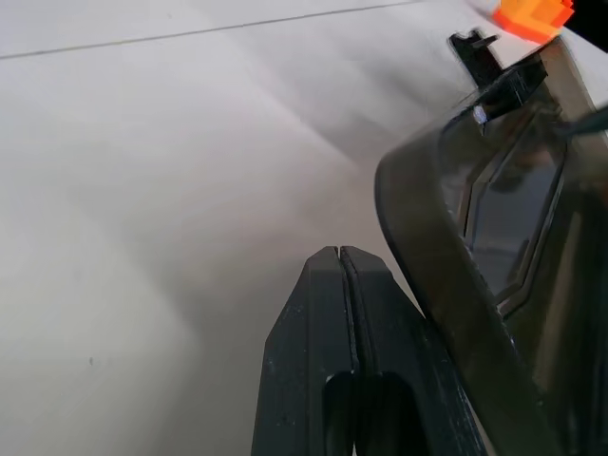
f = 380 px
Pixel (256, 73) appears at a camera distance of 17.2cm.
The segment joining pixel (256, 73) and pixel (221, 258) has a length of 10.5cm.
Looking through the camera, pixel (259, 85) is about 16.7cm away.
